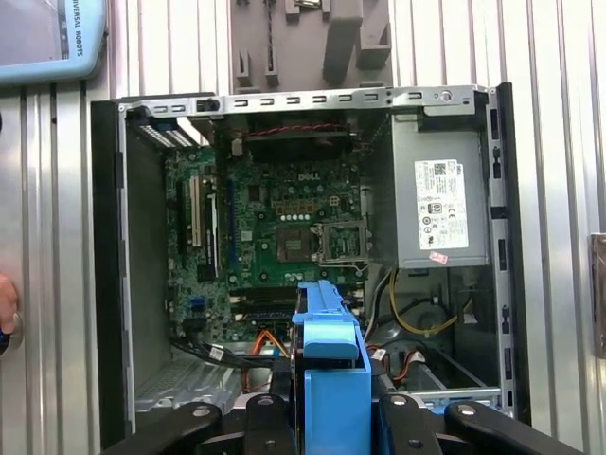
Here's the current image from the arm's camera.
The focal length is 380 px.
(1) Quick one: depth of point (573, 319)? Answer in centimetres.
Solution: 48.3 cm
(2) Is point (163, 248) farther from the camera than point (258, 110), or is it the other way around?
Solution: Point (163, 248)
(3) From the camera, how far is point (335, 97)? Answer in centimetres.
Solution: 31.6 cm
